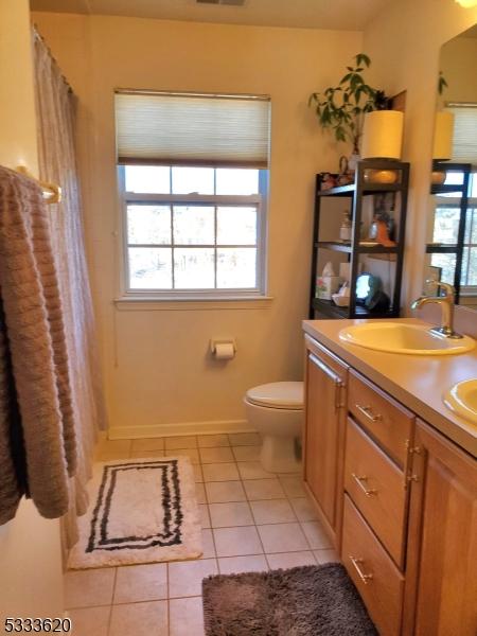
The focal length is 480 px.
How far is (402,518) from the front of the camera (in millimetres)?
1267

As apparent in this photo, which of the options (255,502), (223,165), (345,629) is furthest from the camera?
(223,165)

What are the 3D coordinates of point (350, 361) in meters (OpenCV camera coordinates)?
(0.37, 0.15, 1.61)

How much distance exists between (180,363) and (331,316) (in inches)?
38.5

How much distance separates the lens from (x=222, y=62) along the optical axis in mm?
2691

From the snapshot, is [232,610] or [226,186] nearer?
[232,610]

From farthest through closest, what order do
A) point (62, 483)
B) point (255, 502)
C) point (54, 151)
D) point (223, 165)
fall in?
1. point (223, 165)
2. point (255, 502)
3. point (54, 151)
4. point (62, 483)

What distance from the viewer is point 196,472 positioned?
260cm

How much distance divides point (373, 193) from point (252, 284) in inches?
35.7

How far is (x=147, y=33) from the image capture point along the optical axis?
2607 millimetres

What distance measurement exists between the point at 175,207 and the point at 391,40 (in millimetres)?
1425

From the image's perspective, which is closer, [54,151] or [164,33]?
[54,151]

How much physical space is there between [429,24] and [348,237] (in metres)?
1.01

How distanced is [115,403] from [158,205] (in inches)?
48.2

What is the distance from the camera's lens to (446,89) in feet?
6.46

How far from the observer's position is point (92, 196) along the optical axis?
8.92 feet

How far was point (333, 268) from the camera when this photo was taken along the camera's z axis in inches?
115

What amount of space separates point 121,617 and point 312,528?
34.4 inches

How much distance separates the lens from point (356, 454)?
1.59 metres

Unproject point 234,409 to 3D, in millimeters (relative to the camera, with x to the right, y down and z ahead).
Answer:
(-24, 587, 3092)

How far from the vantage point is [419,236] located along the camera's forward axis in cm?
221

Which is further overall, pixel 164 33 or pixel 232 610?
pixel 164 33

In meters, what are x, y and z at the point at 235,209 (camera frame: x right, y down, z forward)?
(-0.02, -0.66, 2.93)
